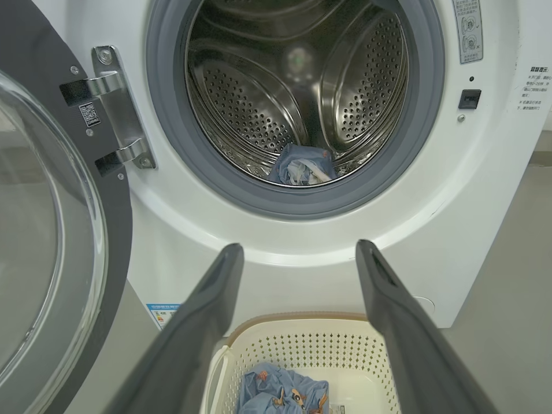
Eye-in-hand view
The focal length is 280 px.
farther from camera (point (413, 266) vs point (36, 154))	point (413, 266)
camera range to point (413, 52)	26.6 cm
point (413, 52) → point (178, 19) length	23.1 cm
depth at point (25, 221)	22.3 cm
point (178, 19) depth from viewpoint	26.3 cm
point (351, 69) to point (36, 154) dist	51.1 cm
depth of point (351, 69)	53.6 cm
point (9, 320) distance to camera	22.2 cm
